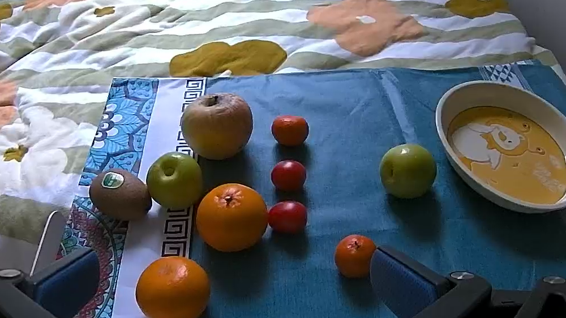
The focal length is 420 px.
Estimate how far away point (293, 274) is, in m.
0.35
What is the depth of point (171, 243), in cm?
37.7
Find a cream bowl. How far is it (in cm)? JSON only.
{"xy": [466, 96], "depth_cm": 45.2}
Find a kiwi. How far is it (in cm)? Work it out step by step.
Pixel: (120, 196)
Opposite edges: (112, 217), (130, 172)
Apparent size = √((130 - 112)² + (217 - 172)²) = 48 px
True size ≈ 4.5 cm
Depth = focal length × true size / apparent size = 420 × 4.5 / 48 = 39.4 cm
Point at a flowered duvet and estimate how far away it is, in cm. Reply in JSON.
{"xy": [4, 75], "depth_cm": 98.3}
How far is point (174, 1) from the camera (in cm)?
115.5
